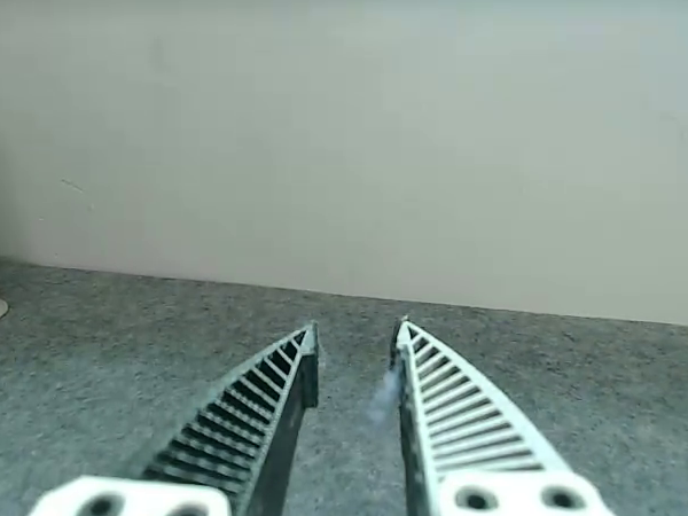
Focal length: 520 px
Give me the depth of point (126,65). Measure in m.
From the lens, point (126,65) is about 0.361 m away.
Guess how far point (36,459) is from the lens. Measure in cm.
The camera is separated from point (36,459) by 25.3 cm.
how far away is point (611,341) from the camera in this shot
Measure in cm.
The camera sees point (611,341) at a depth of 33.8 cm.
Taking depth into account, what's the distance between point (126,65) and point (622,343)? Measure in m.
Measured in 3D, the distance from point (126,65) to point (622,343) is 0.381 m.
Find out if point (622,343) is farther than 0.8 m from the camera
no
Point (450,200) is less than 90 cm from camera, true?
yes
